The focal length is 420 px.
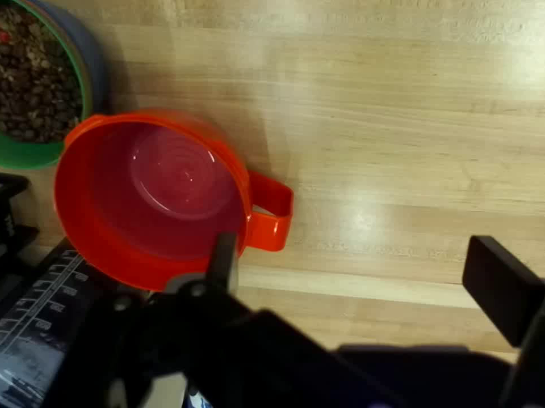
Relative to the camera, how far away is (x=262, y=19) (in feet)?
0.958

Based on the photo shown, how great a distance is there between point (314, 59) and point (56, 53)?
0.191 meters

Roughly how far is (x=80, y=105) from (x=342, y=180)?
0.709 ft

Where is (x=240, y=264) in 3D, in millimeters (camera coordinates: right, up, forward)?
(-30, -58, 397)

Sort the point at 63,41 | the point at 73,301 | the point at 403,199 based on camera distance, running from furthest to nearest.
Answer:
the point at 403,199, the point at 73,301, the point at 63,41

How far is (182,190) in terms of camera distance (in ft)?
1.171

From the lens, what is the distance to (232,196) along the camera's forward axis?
1.164 ft

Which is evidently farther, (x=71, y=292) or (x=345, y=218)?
(x=345, y=218)

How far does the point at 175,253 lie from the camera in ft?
1.144

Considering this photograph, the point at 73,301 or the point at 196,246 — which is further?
the point at 196,246

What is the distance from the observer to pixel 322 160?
337 mm

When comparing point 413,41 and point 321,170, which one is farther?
point 321,170

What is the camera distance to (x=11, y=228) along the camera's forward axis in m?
0.386

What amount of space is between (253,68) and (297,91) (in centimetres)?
3.7

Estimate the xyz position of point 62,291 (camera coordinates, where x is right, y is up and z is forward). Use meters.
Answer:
(-0.156, -0.065, 0.310)

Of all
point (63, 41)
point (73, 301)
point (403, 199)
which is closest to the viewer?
point (63, 41)

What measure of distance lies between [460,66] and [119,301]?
283mm

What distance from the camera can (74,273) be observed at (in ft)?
1.078

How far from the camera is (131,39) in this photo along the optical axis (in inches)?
12.10

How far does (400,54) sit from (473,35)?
0.159 feet

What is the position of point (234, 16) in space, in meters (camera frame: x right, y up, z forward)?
(-0.027, 0.132, 0.293)

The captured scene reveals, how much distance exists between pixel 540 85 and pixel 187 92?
0.258 metres

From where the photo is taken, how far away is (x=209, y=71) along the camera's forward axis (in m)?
0.313
